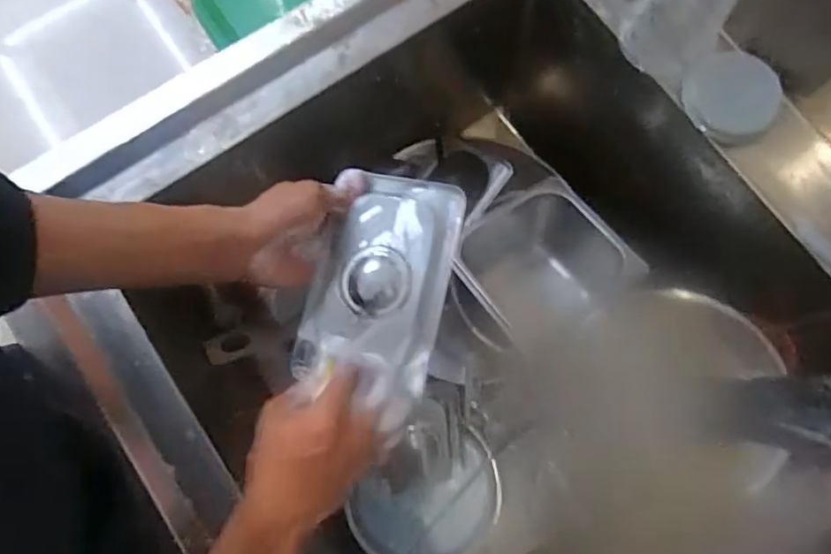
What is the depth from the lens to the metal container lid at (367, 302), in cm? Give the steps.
Edges: (445, 183), (385, 430)
Physical size across the line of sight: about 20.2 cm
Size in the image = sqrt((445 - 385)^2 + (430 - 183)^2) = 254 px
Focal length: about 610 px
Distance = focal length * physical size / size in the image = 610 * 20.2 / 254 = 48.5 cm
